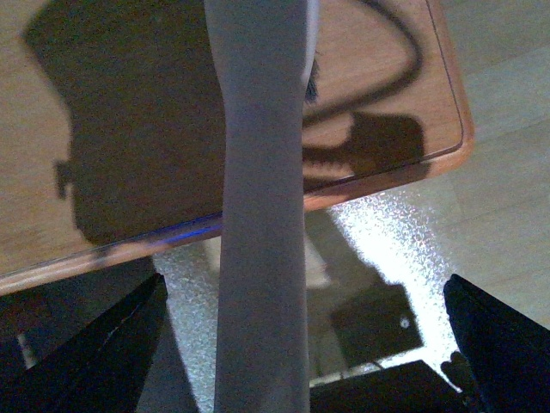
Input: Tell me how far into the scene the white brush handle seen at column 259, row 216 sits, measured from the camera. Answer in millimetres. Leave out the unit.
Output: 100
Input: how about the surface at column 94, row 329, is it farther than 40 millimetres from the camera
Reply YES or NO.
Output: YES
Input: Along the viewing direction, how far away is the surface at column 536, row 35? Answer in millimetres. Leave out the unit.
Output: 649
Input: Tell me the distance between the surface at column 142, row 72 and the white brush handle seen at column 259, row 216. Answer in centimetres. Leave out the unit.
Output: 12.9
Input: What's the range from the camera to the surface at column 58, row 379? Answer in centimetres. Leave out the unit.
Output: 6.2
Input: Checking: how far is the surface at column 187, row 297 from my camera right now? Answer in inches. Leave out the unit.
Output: 28.4
